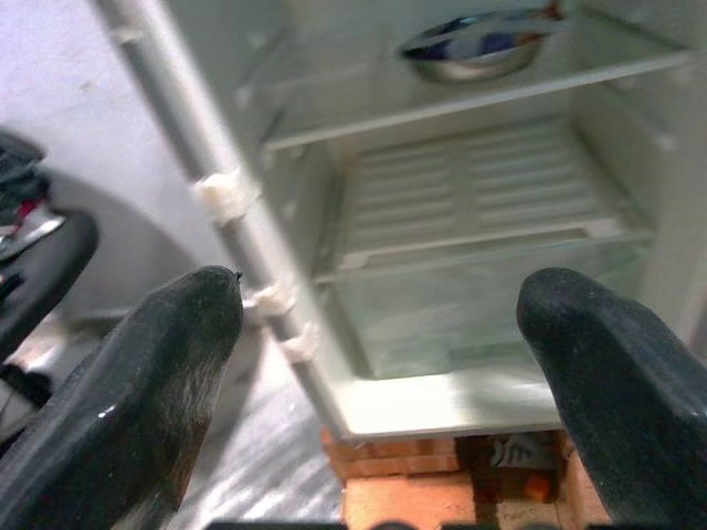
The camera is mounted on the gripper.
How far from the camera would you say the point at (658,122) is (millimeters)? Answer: 421 millimeters.
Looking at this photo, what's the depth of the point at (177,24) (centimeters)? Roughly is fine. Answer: 32 centimeters.
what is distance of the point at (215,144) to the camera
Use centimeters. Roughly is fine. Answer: 36 centimeters.
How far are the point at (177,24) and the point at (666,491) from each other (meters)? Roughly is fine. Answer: 0.37 meters.
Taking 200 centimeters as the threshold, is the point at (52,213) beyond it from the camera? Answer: Nope.
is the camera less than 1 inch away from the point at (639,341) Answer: Nope.
